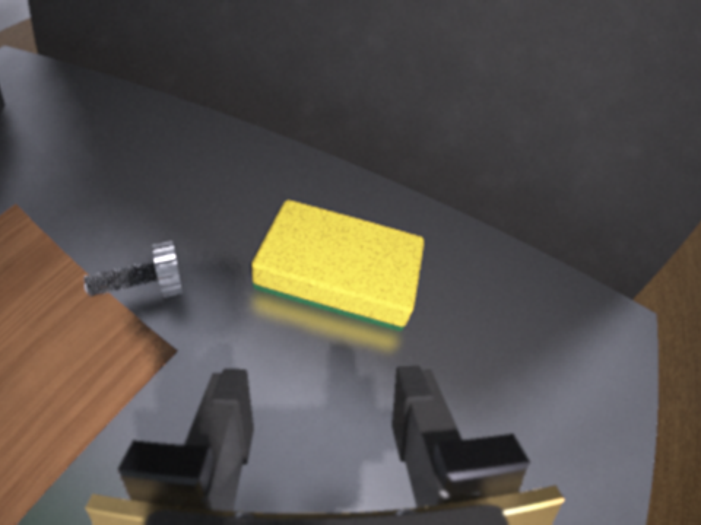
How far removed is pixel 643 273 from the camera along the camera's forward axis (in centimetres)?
42.0

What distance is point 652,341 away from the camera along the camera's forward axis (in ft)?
1.095

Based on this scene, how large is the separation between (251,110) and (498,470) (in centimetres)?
54.2

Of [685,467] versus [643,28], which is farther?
[685,467]

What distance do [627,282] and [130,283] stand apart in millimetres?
515

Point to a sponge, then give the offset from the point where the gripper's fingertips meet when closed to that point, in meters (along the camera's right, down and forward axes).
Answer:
[341,264], offset (0.003, -0.046, 0.157)

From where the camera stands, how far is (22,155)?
1.194 ft

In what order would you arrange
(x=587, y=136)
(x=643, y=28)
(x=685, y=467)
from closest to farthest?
(x=643, y=28) < (x=587, y=136) < (x=685, y=467)

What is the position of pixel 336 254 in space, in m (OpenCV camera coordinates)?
(-0.010, -0.006, 0.303)

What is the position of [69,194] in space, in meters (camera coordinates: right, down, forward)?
(-0.265, -0.065, 0.337)

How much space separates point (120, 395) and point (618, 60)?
0.475 metres

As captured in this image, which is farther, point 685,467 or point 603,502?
point 685,467

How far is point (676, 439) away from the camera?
1213 millimetres

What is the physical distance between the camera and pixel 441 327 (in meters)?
0.310

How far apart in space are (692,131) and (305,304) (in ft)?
1.280

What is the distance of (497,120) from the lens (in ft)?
1.313

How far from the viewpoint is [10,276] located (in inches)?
10.51

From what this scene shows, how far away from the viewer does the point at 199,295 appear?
0.293 meters

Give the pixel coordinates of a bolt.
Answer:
(140, 274)
